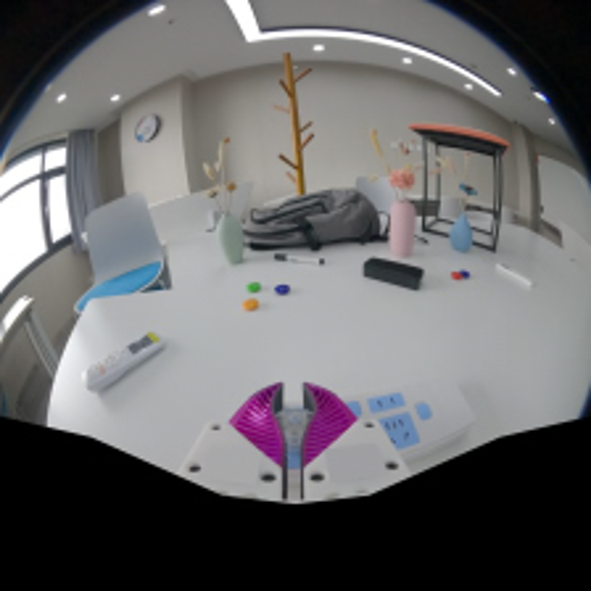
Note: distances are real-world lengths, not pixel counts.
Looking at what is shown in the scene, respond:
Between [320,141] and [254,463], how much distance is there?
2.945m

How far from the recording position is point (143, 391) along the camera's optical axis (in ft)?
0.813

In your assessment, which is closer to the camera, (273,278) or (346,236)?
(273,278)

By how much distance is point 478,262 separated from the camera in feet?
1.773

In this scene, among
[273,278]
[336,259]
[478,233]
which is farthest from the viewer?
[478,233]

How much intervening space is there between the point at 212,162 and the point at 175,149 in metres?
0.549

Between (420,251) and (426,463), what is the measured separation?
62.3 centimetres

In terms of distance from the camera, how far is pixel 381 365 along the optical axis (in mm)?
272

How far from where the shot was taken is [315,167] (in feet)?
8.133

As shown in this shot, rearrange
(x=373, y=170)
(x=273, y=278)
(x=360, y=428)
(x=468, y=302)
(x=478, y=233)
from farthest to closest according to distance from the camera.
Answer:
(x=373, y=170)
(x=478, y=233)
(x=273, y=278)
(x=468, y=302)
(x=360, y=428)

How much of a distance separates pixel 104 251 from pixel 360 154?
9.100 feet

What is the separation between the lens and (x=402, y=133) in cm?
217.4

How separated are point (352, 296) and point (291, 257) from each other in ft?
0.851

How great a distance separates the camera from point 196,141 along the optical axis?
2.184 metres

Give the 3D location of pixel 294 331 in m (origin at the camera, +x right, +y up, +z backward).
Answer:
(-0.003, -0.056, -0.355)

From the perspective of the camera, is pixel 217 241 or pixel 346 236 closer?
pixel 346 236

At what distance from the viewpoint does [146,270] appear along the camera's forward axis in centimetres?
86.9

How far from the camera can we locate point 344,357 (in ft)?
0.964

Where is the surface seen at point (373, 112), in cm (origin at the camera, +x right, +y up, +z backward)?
(96.5, 227.3, -205.6)

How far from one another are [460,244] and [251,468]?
0.812 metres

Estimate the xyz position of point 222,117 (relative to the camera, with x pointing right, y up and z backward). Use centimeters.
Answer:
(-88.1, 214.0, -205.3)

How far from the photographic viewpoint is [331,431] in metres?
0.095

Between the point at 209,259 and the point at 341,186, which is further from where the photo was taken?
the point at 341,186
